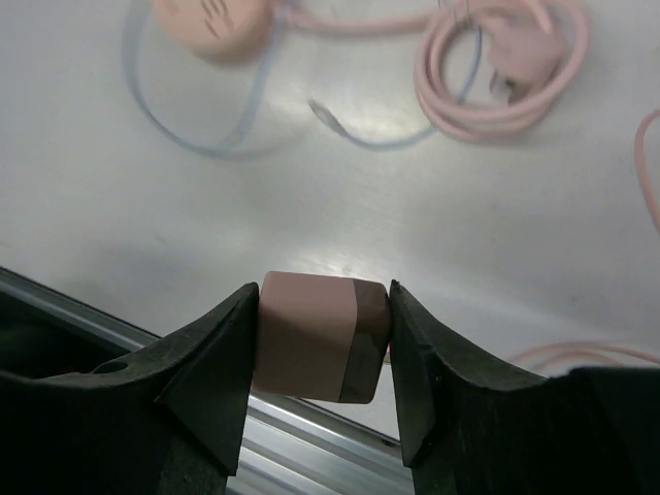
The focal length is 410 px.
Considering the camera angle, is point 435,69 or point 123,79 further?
point 123,79

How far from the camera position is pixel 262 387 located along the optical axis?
0.458 ft

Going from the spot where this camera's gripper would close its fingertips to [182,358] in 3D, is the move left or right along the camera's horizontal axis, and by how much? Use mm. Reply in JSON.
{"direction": "left", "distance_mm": 27}

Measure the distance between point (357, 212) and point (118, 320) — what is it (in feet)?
0.810

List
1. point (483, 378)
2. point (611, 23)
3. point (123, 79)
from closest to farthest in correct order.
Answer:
point (483, 378) < point (611, 23) < point (123, 79)

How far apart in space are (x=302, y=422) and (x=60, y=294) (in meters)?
0.266

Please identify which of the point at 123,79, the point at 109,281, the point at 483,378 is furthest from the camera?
the point at 109,281

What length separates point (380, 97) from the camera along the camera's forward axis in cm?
27.7

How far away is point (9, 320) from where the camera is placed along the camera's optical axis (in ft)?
1.265

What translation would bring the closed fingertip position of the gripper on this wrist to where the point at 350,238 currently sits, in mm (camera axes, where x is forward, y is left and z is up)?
(143, -14, 23)

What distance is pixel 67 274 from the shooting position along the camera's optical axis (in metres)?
0.379

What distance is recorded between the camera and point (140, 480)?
6.8 centimetres

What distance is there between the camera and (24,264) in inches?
15.60

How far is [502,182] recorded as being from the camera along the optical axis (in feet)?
0.845

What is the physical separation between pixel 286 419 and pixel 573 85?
306mm

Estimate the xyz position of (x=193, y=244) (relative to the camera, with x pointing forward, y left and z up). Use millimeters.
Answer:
(333, 119, 0)

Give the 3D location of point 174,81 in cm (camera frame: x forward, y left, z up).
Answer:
(32.6, 13.2, 13.2)

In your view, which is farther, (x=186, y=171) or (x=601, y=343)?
(x=186, y=171)

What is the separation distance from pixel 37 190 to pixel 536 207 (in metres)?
0.432

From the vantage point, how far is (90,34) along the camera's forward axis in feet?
1.141

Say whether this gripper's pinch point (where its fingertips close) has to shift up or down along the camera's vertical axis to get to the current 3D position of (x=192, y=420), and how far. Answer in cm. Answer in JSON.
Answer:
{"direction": "down", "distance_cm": 1.9}

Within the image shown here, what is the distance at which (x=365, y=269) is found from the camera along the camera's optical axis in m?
0.290

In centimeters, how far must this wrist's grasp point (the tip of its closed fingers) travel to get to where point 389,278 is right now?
14.3

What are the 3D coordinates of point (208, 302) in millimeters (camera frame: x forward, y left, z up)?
(334, 107, -47)

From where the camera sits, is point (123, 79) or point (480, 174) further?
point (123, 79)

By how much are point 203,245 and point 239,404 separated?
0.737 feet

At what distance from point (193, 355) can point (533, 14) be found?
25.3 cm
